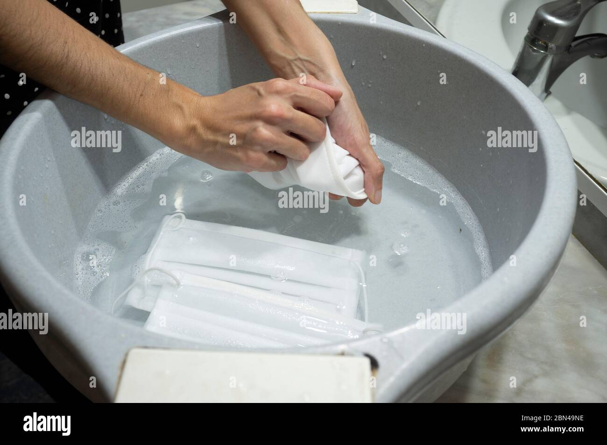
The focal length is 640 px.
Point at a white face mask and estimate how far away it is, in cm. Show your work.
Position in the image: (249, 286)
Opposite edges: (139, 277), (365, 299)
Apparent size = √((365 − 139)² + (299 − 277)²) = 227 px
Physical size ≈ 17.0 cm
Depth = focal length × physical size / apparent size = 640 × 17.0 / 227 = 47.9 cm
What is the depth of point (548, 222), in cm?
39.2
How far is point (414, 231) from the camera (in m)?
0.54
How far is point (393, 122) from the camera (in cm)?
58.1
